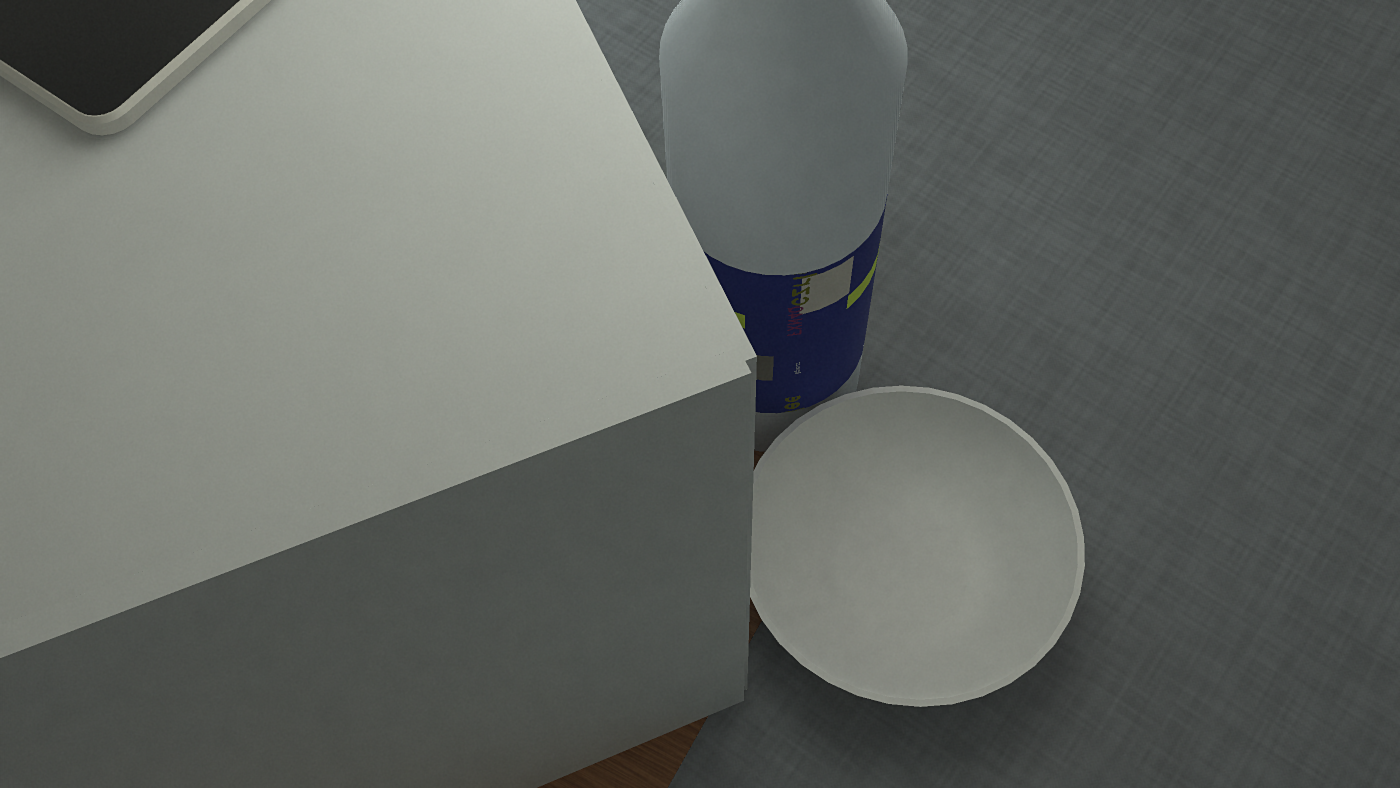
**Question:** Tell me how far it is between the spot at (533, 302) and the bowl seen at (913, 546).
A: 0.18 m B: 1.05 m C: 0.59 m D: 0.33 m
**Answer:** D

**Question:** Estimate the camera's range to the spot at (163, 419).
A: 0.39 m B: 0.09 m C: 0.81 m D: 0.18 m
**Answer:** A

**Question:** Could you estimate how far the bowl seen at (913, 546) is from the camera?
A: 2.76 m B: 1.73 m C: 1.08 m D: 0.68 m
**Answer:** D

**Question:** Check which of the spot at (820, 143) and the spot at (533, 302) is farther from the camera.
A: the spot at (533, 302) B: the spot at (820, 143)
**Answer:** B

**Question:** Give the depth of the spot at (849, 624) relative to the camera.
A: 0.31 m B: 0.66 m
**Answer:** B

**Question:** What's the 3D distance the spot at (820, 143) to the spot at (387, 406)?
A: 0.19 m B: 0.85 m C: 0.40 m
**Answer:** A

